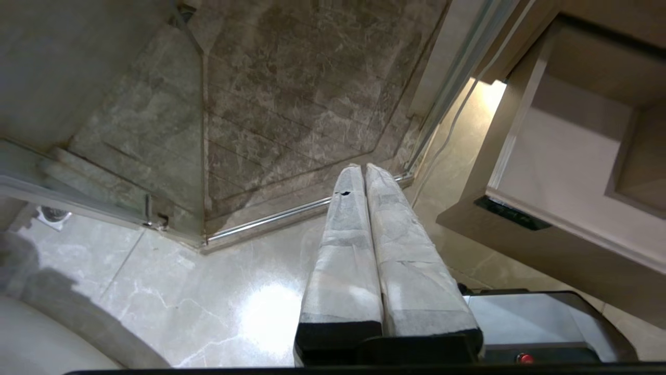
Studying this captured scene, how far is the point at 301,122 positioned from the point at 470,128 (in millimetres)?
497

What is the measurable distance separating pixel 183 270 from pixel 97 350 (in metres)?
0.267

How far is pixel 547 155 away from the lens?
0.691 m

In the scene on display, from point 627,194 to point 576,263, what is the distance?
0.768ft

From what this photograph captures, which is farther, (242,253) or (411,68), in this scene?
(411,68)

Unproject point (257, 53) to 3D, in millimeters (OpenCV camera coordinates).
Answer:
(-231, -431, 1035)

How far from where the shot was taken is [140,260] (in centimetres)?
88.9

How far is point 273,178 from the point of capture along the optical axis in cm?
92.8

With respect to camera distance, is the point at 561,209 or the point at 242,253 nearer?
the point at 561,209

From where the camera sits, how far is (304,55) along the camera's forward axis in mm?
1030

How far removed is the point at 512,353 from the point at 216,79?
100.7 centimetres

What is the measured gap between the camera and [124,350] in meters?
0.832

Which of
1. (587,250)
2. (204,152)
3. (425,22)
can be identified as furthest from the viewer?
(425,22)

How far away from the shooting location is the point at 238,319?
0.844 meters

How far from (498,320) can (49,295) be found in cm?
107.3

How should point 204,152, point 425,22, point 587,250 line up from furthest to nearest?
point 425,22, point 204,152, point 587,250

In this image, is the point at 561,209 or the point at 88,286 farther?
the point at 88,286

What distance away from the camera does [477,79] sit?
0.789 m

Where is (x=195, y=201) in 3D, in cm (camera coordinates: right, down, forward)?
(-33.4, 1.8, 82.1)

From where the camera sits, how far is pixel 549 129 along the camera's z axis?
705 mm

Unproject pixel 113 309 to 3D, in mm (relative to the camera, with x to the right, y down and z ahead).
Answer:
(-560, 294, 860)

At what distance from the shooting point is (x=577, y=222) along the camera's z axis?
2.153 feet

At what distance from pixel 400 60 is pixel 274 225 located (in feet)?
2.043
